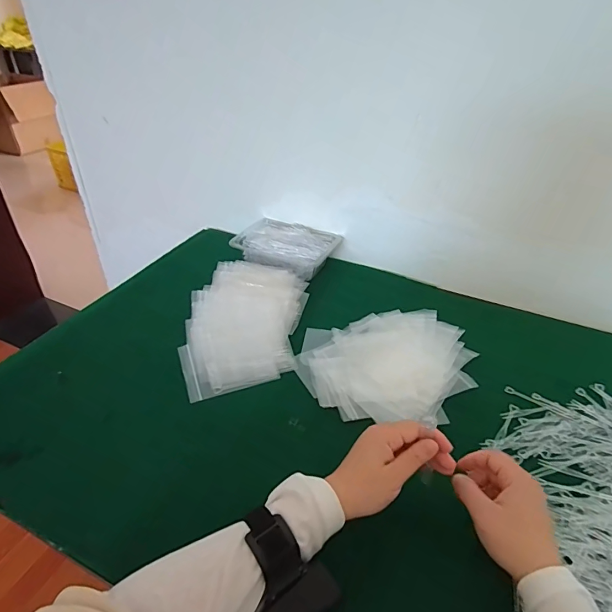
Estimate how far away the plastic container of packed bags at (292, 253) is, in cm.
80.9
